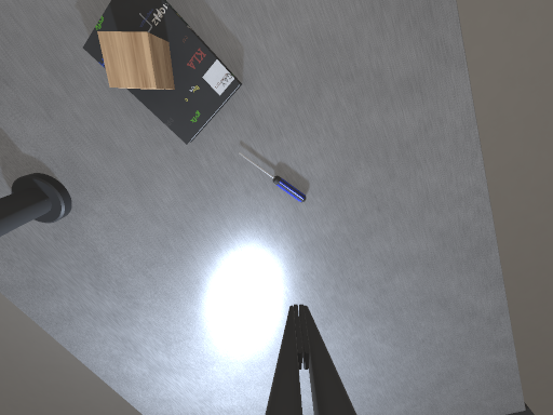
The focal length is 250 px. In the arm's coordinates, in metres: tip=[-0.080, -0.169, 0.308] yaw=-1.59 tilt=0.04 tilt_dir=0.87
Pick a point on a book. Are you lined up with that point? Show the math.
Book: pixel (188, 61)
Spot straight below the gripper: (288, 166)
Error right in the image ≈ -0.139 m
Error up in the image ≈ 0.154 m
Image right, in the arm's axes = (cos(yaw), sin(yaw)) = (cos(-1.59), sin(-1.59)) = (-0.019, -1.000)
Image up, in the arm's axes = (-sin(yaw), cos(yaw)) = (1.000, -0.019)
Move = error right × image right + error up × image up = -0.139 × (-0.019, -1.000) + 0.154 × (1.000, -0.019) = (0.157, 0.136) m
New position = tip + move = (-0.080, -0.169) + (0.157, 0.136) = (0.077, -0.033) m
Distance to move = √(0.157² + 0.136²) = 0.208 m
Lined up (within 0.02 m)? 0.208 ≥ 0.02, so no
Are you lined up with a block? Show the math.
Block: pixel (136, 59)
Spot straight below the gripper: (288, 166)
Error right in the image ≈ -0.181 m
Error up in the image ≈ 0.150 m
Image right, in the arm's axes = (cos(yaw), sin(yaw)) = (cos(-1.59), sin(-1.59)) = (-0.019, -1.000)
Image up, in the arm's axes = (-sin(yaw), cos(yaw)) = (1.000, -0.019)
Move = error right × image right + error up × image up = -0.181 × (-0.019, -1.000) + 0.150 × (1.000, -0.019) = (0.153, 0.178) m
New position = tip + move = (-0.080, -0.169) + (0.153, 0.178) = (0.073, 0.009) m
Distance to move = √(0.153² + 0.178²) = 0.235 m
Lined up (within 0.02 m)? 0.235 ≥ 0.02, so no
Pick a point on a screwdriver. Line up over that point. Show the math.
Screwdriver: pixel (282, 184)
Spot straight below the gripper: (288, 166)
Error right in the image ≈ -0.010 m
Error up in the image ≈ -0.027 m
Image right, in the arm's axes = (cos(yaw), sin(yaw)) = (cos(-1.59), sin(-1.59)) = (-0.019, -1.000)
Image up, in the arm's axes = (-sin(yaw), cos(yaw)) = (1.000, -0.019)
Move = error right × image right + error up × image up = -0.010 × (-0.019, -1.000) + (-0.027) × (1.000, -0.019) = (-0.027, 0.011) m
New position = tip + move = (-0.080, -0.169) + (-0.027, 0.011) = (-0.107, -0.158) m
Distance to move = √((-0.027)² + 0.011²) = 0.029 m
Lined up before moving (within 0.02 m)? 0.029 ≥ 0.02, so no
